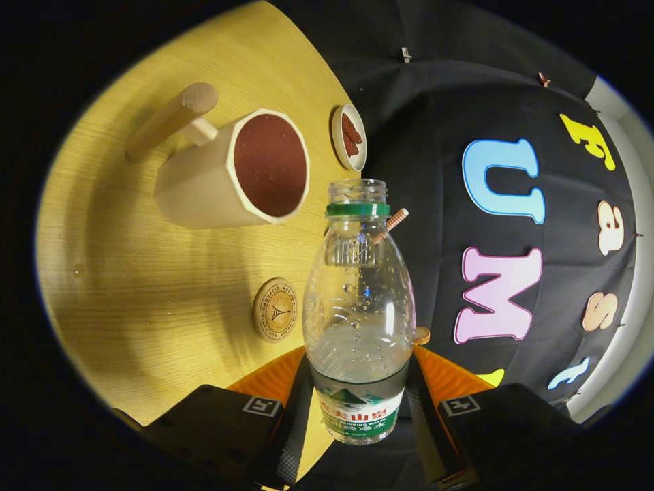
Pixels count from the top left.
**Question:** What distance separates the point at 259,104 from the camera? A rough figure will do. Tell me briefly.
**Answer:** Maybe 266 mm.

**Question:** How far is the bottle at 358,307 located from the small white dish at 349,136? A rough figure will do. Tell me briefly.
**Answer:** Straight line: 582 mm.

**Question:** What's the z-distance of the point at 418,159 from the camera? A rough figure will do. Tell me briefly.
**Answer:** I'd estimate 622 mm.

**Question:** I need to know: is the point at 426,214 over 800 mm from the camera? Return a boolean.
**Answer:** false

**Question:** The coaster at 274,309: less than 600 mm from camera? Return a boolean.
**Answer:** true

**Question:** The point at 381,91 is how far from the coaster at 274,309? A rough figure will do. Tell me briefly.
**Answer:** My estimate is 943 mm.

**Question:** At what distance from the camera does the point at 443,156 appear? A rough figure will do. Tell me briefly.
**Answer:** The point at 443,156 sits about 589 mm away.

